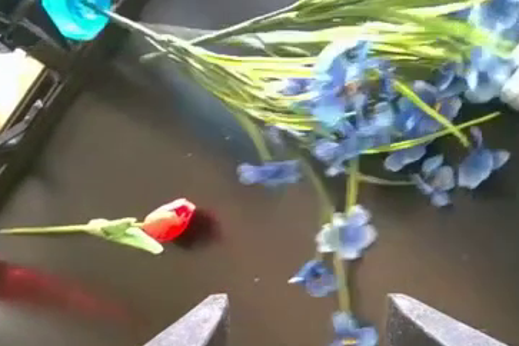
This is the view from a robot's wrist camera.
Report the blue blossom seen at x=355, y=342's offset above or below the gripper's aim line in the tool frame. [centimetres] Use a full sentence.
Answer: In the gripper frame, the vertical correction needed to align with the blue blossom seen at x=355, y=342 is 11.0 cm down.
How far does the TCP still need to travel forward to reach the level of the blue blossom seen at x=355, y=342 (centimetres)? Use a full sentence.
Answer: The remaining forward travel before the fingers are even with the blue blossom seen at x=355, y=342 is 15.3 cm.
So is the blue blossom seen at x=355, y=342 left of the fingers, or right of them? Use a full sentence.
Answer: To bring the tool in line with the blue blossom seen at x=355, y=342, nudge it right.
